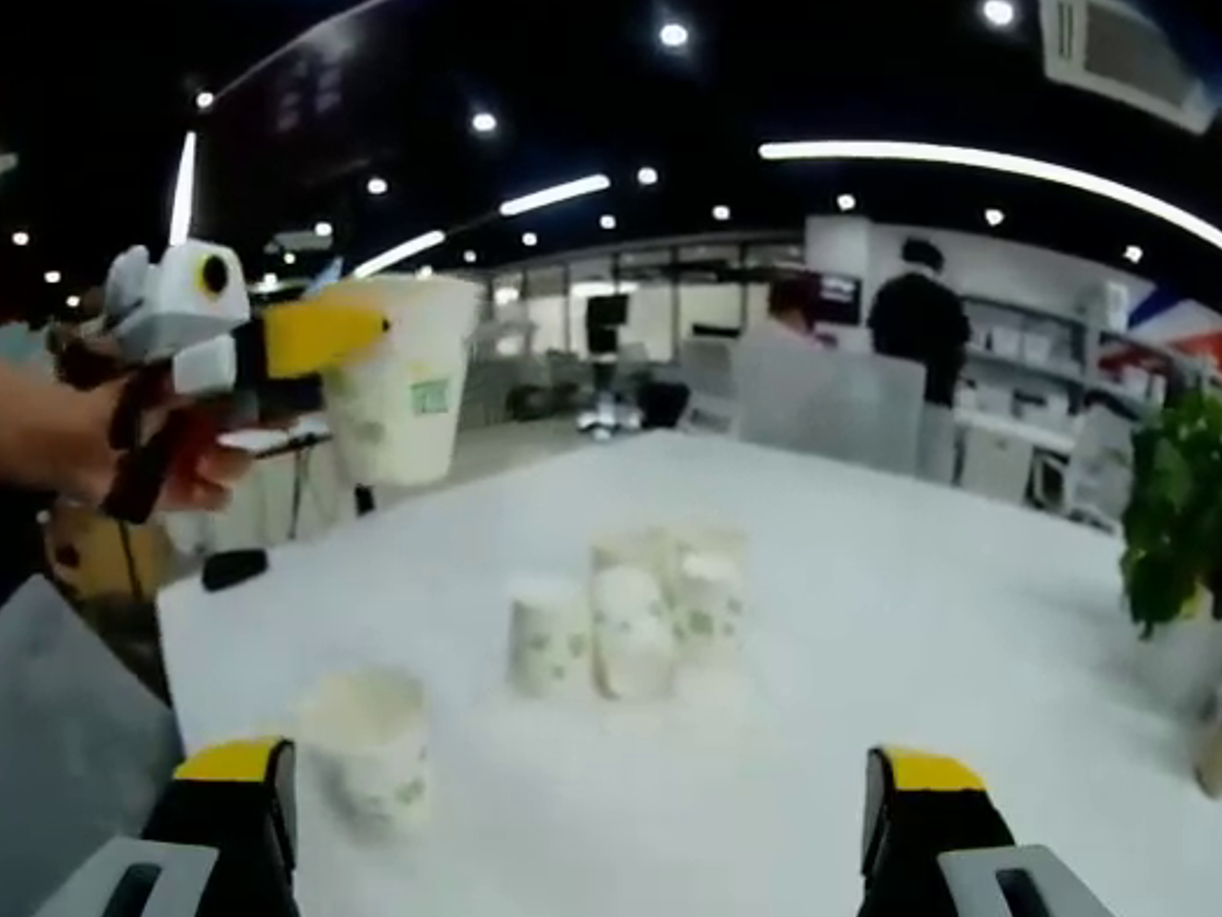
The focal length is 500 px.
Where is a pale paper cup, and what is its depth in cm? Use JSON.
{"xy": [633, 617], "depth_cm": 34.5}
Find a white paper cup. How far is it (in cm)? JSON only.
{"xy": [551, 647], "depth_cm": 32.6}
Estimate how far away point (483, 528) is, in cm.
66.9
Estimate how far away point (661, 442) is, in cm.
116.9
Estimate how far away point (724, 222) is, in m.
4.661
